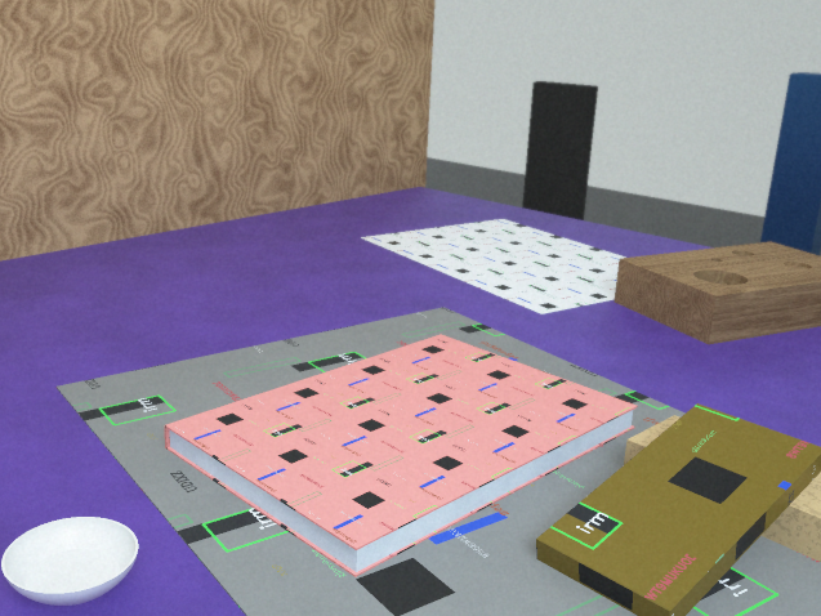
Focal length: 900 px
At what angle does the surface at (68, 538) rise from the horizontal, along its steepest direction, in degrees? 50
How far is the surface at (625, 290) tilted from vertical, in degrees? 0
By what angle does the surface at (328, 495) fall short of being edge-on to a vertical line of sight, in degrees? 90
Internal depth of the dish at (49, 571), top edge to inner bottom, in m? 0.012
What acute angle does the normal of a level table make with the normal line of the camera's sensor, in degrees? 71
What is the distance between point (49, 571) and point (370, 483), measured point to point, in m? 0.162
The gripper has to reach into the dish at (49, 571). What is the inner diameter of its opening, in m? 0.058
